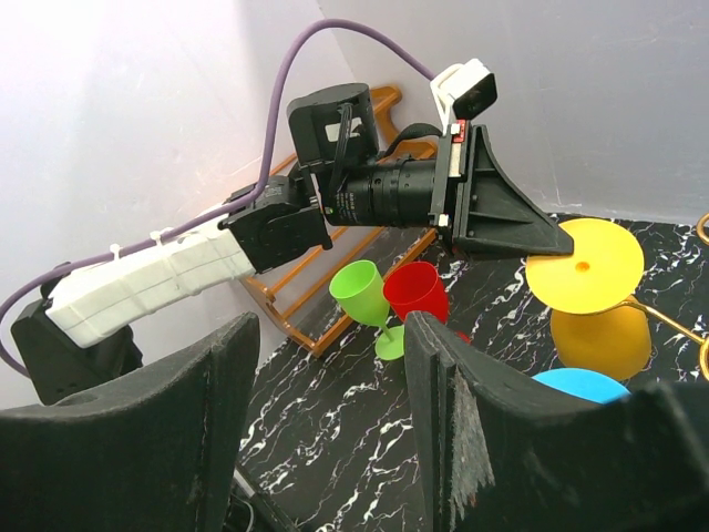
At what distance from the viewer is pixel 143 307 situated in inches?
15.36

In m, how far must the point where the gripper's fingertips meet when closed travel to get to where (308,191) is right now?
0.23

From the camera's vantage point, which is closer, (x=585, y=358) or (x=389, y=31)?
(x=585, y=358)

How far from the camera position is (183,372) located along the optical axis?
9.0 cm

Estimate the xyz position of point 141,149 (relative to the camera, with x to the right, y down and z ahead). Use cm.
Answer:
(-36.7, -20.7, 74.1)

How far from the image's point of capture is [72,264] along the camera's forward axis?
408 mm

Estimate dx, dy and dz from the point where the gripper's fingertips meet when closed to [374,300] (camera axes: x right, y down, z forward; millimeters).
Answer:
(38, 31, 528)

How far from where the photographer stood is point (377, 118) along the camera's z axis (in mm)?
990

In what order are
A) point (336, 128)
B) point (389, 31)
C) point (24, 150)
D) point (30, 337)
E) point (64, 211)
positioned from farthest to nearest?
1. point (389, 31)
2. point (64, 211)
3. point (24, 150)
4. point (30, 337)
5. point (336, 128)

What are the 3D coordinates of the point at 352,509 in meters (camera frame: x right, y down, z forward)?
(-0.003, 0.326, 0.591)

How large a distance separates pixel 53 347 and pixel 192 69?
575 mm

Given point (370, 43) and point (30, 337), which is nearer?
point (30, 337)

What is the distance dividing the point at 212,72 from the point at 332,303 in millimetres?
507

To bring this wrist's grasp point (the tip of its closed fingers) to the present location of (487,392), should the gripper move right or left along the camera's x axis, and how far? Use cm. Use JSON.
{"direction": "right", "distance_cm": 3.1}

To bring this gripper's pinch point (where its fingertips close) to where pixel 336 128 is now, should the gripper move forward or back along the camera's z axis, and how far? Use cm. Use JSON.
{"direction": "forward", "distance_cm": 19.1}

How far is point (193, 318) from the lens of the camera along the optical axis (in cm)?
85.8

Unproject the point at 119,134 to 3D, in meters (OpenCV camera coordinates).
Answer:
(-0.392, -0.225, 0.717)

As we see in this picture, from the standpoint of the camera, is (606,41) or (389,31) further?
(389,31)

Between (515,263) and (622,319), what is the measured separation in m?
0.46

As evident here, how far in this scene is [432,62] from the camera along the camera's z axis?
2.682ft

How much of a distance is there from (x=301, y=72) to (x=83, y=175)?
460mm

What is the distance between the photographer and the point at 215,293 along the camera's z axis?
0.87 meters

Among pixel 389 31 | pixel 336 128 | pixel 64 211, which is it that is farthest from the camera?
pixel 389 31

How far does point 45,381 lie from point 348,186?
0.32 meters

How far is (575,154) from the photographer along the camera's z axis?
0.75 meters

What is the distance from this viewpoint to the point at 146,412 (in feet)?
0.23

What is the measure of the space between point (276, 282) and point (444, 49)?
54.1cm
